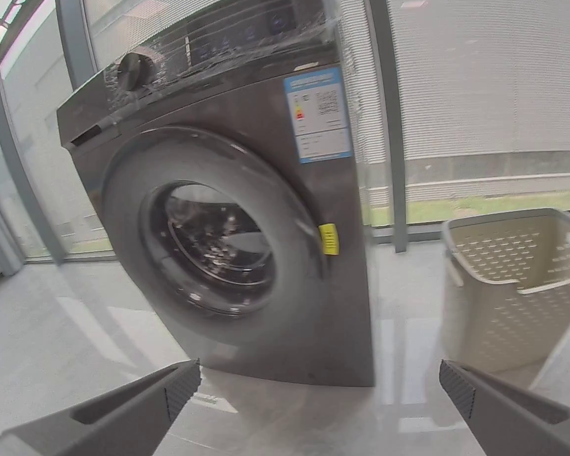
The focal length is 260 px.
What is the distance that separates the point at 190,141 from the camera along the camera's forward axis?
0.372 m

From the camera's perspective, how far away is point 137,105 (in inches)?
13.97

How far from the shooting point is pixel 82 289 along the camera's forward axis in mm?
1530

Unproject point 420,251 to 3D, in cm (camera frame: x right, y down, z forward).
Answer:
(58.8, 10.2, 103.0)

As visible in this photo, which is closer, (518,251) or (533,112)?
(518,251)

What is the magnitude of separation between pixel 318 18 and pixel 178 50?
0.632ft

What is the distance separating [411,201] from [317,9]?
101.9cm

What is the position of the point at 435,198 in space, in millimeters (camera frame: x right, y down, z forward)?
(678, -140, 1042)

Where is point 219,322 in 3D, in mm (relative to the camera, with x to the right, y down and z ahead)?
(-156, 222, 582)

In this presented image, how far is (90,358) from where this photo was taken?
91.5 centimetres

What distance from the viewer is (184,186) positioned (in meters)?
0.457

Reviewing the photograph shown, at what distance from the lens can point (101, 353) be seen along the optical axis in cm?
93.8

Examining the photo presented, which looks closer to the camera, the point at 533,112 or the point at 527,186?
the point at 533,112

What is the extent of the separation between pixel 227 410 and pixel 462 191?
1236 millimetres

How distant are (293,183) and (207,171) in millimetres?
137

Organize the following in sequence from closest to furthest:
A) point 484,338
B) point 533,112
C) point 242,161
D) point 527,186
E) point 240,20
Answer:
point 240,20 < point 242,161 < point 484,338 < point 533,112 < point 527,186

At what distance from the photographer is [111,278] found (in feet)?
5.138

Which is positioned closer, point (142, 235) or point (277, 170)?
point (277, 170)

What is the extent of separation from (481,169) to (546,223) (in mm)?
507

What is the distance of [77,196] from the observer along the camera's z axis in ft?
5.602

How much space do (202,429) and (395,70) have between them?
1247 millimetres

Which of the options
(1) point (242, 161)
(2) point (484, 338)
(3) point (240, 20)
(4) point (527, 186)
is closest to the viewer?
(3) point (240, 20)

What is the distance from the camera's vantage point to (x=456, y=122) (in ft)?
2.794
